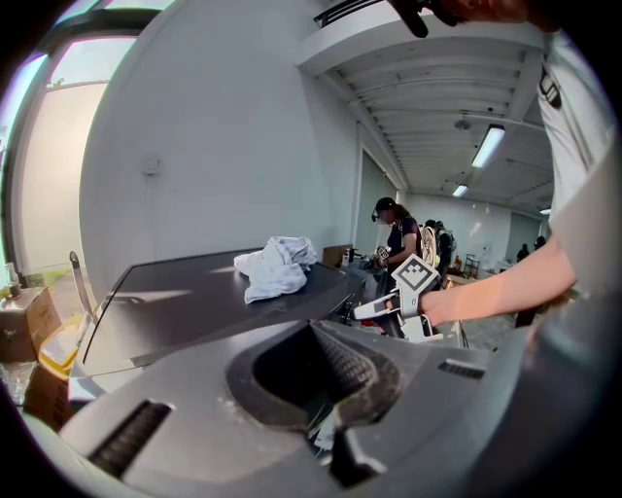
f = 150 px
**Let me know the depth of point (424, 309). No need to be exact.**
In camera coordinates, point (424, 309) has a depth of 216 mm.

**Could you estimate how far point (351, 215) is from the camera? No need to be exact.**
From the viewpoint of this photo, point (351, 215) is 1788 mm away.

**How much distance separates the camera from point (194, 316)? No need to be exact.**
The depth of point (194, 316) is 194 mm.

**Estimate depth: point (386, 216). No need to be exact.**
The range from the camera to point (386, 216) is 1279 mm.

